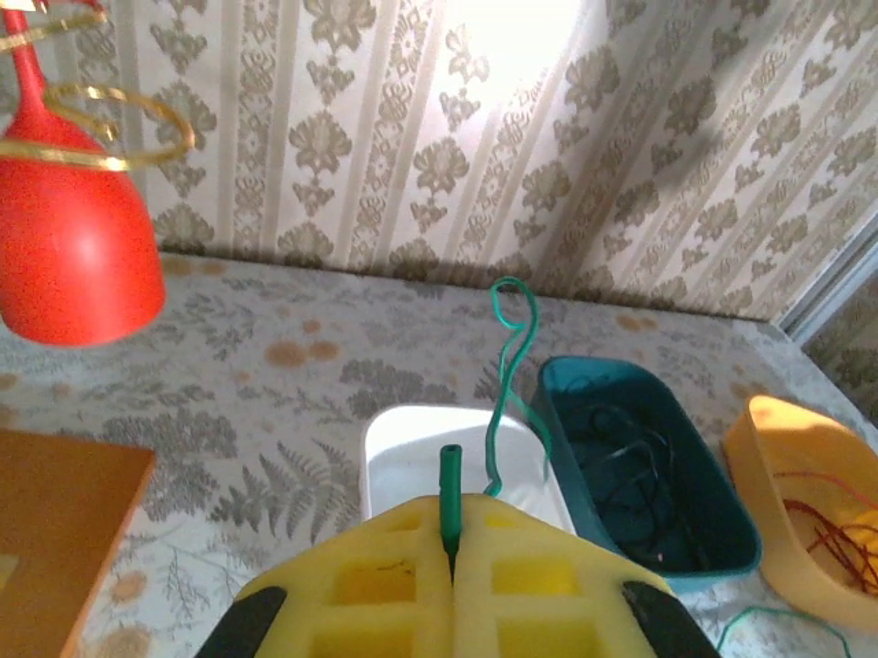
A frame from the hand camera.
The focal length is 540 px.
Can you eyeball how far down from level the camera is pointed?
38°
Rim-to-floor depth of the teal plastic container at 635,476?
6.3cm
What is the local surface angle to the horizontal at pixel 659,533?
1°
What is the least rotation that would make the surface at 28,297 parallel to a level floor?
87°
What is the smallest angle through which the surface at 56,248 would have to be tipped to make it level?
77°
